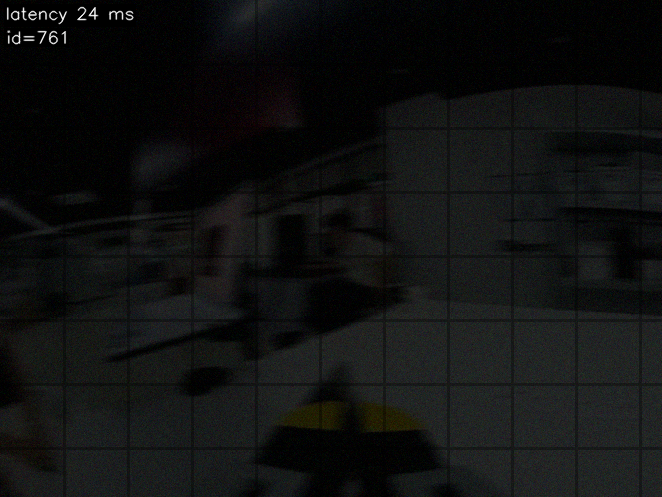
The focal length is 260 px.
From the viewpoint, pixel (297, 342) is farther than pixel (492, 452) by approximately 1744mm.
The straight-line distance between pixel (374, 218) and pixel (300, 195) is 2455mm.
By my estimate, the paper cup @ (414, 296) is 810mm from the camera.
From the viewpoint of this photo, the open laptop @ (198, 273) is 620mm away.
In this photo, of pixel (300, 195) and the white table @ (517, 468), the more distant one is pixel (300, 195).
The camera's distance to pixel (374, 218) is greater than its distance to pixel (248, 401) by 2343mm.
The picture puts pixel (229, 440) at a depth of 258mm.
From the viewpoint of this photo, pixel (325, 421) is 77mm away.
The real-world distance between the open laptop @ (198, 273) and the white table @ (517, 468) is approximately 734mm.
